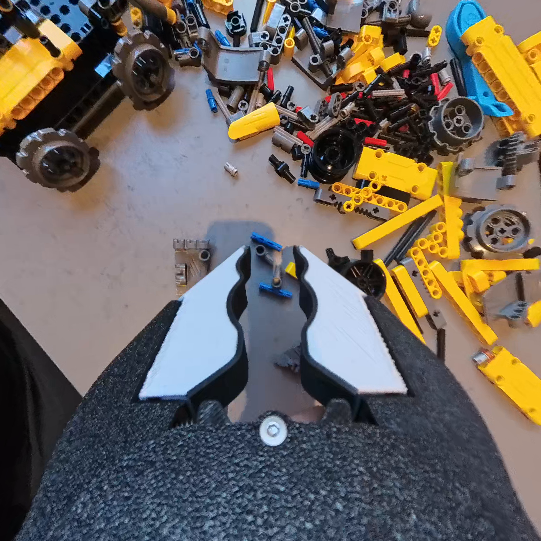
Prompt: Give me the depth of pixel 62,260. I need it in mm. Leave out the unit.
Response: 179

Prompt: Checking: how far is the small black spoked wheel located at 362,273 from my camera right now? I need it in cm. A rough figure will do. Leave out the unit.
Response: 16

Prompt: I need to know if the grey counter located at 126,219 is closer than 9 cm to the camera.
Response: no

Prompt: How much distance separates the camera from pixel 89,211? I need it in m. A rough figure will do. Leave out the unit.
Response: 0.18

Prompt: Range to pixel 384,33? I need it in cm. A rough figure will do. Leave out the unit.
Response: 19

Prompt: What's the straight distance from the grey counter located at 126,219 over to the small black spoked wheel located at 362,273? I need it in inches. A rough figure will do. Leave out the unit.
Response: 7

